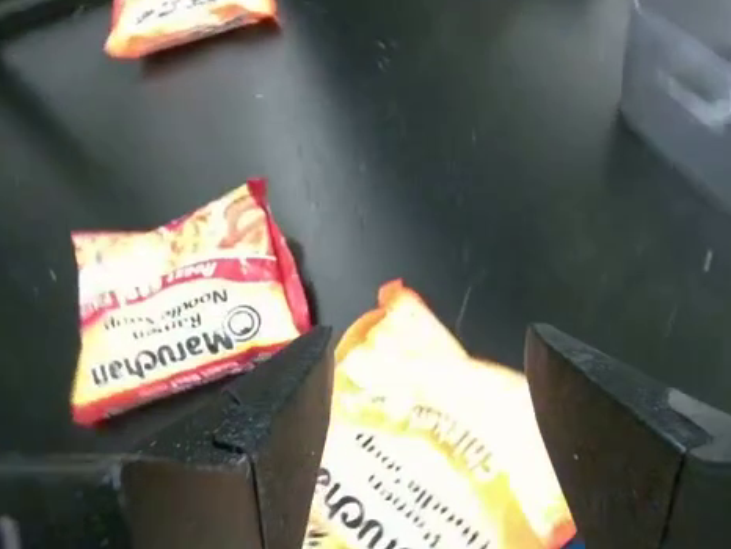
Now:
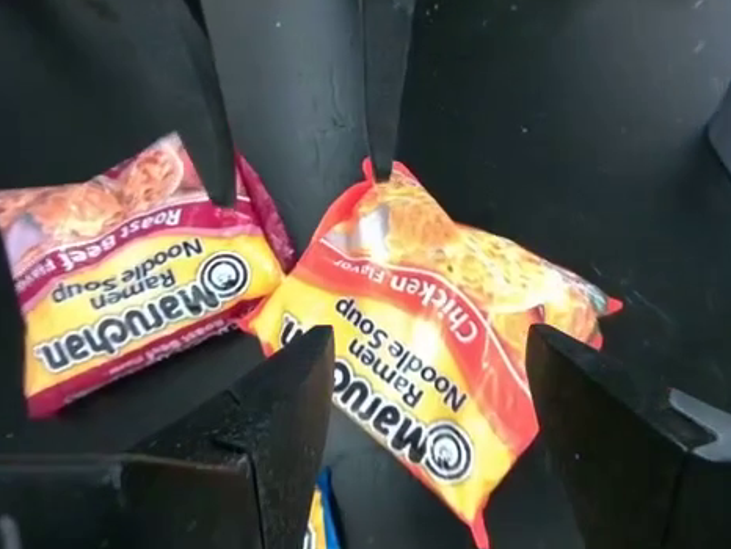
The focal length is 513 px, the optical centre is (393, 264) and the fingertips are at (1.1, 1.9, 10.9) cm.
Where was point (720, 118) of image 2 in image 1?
[625, 93]
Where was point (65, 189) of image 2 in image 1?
[131, 235]
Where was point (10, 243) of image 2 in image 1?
[82, 278]
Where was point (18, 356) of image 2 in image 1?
[71, 372]
